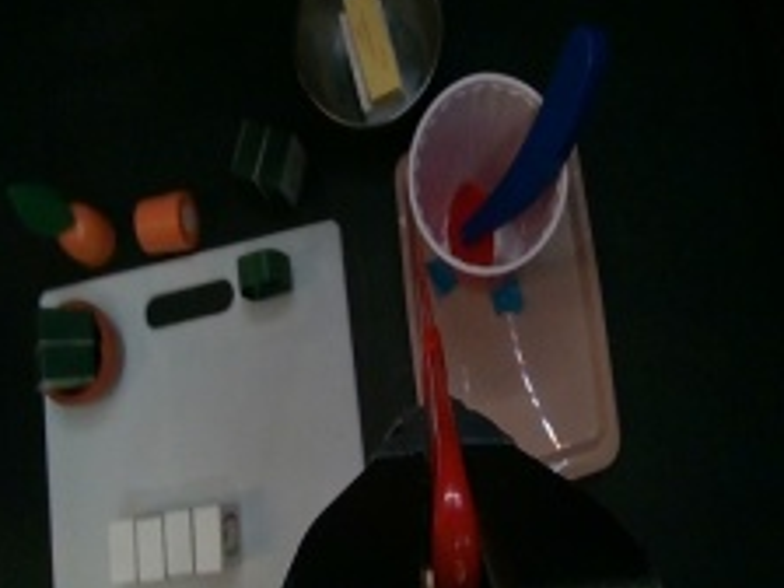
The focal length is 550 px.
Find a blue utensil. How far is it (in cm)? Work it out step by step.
Pixel: (551, 138)
Edge pixels: (529, 135), (569, 157)
Span in pixels = √((569 − 529)² + (157 − 135)²) = 46 px
True span ≈ 2.6 cm
Distance = focal length × true span ÷ span in pixels = 550 × 2.6 ÷ 46 = 31.1 cm
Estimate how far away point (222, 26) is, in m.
0.518
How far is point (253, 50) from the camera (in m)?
0.511
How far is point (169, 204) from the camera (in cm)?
46.8
